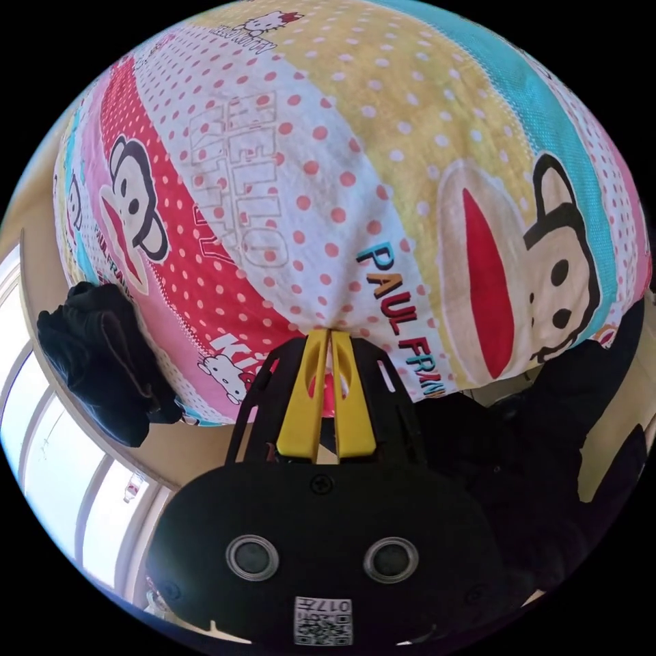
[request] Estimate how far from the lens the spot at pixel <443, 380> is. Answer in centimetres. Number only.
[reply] 13.8
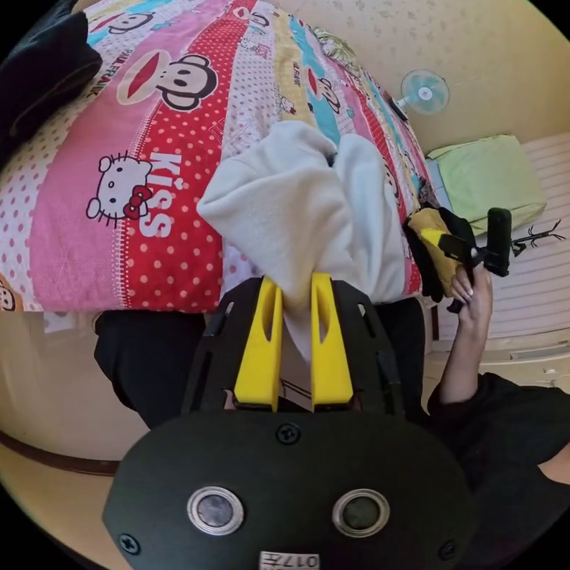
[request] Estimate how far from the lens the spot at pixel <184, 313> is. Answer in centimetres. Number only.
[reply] 23.4
